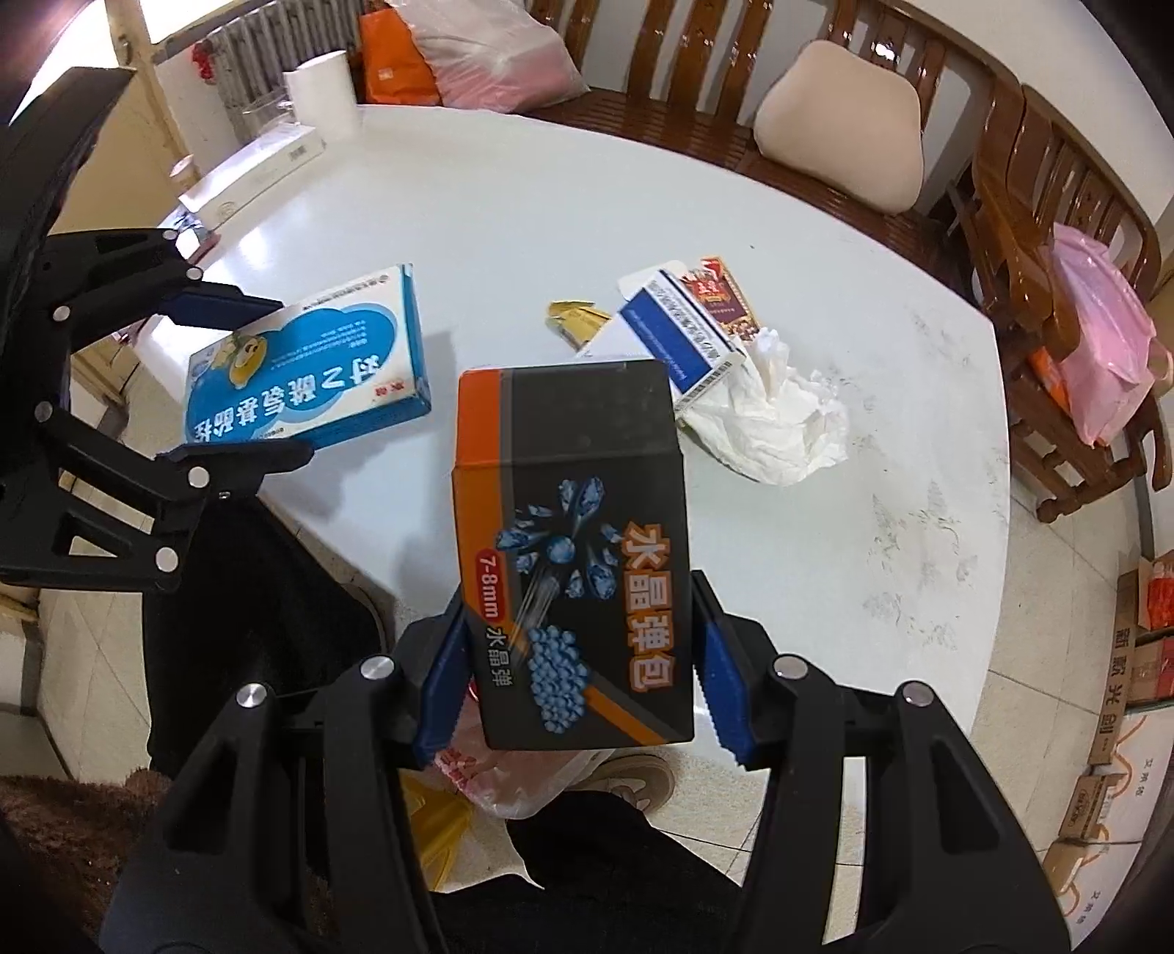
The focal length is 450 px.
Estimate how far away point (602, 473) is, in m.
0.092
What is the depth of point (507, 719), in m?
0.091
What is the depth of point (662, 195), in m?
0.345
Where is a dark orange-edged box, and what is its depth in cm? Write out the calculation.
Pixel: (573, 566)
Edges: (459, 564), (687, 549)
Apparent size = sqrt((687 - 459)^2 + (564 - 549)^2) = 228 px
Actual size: about 4.8 cm
Distance = focal length * actual size / apparent size = 450 * 4.8 / 228 = 9.5 cm
